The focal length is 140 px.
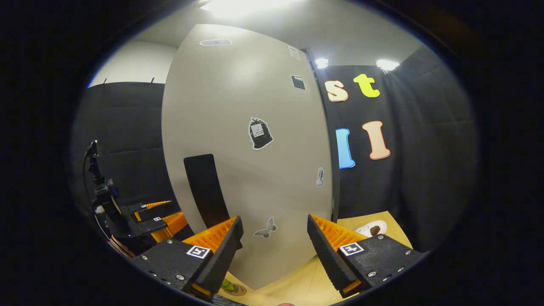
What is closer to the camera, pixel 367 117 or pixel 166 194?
pixel 166 194

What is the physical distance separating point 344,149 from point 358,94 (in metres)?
0.535

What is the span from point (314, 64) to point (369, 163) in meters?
0.774

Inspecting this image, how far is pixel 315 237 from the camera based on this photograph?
0.337ft

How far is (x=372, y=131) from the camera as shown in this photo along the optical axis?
753 millimetres

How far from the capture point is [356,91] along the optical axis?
81.2 centimetres

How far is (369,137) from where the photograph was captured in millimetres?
759

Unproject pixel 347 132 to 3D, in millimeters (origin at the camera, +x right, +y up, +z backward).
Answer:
(504, 182, -809)

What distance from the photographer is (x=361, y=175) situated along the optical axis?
0.757 meters

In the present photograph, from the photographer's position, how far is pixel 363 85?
0.791 meters

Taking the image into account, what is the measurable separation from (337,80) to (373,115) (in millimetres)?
443

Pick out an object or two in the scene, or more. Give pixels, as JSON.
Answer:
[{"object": "coaster", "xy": [238, 292]}, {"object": "cabinet door", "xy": [247, 161]}]

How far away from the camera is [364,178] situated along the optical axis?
748 millimetres

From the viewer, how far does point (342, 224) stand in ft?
1.972

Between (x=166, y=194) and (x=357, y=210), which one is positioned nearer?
(x=166, y=194)

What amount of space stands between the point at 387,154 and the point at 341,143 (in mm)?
371

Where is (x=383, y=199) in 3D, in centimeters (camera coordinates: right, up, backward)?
(78.4, -34.8, -68.4)
